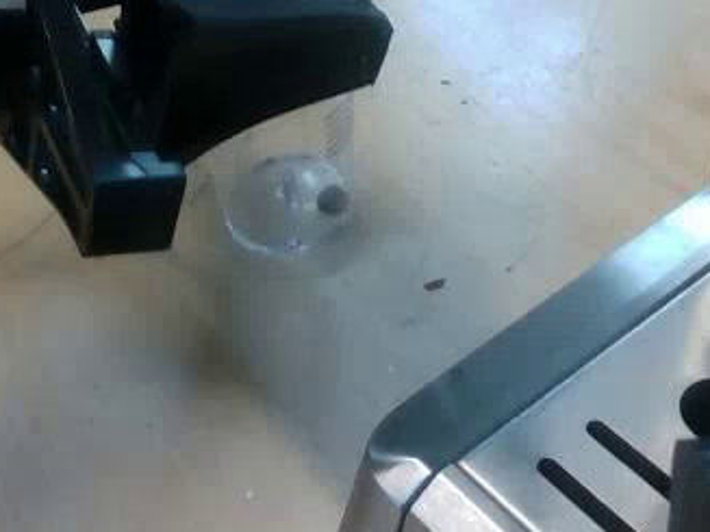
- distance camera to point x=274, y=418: 37.6 cm
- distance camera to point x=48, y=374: 38.8 cm
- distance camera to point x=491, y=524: 28.9 cm
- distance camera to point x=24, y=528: 35.3 cm
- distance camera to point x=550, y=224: 42.3 cm
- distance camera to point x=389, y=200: 43.2 cm
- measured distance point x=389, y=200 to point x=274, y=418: 9.2 cm
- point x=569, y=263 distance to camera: 41.2 cm
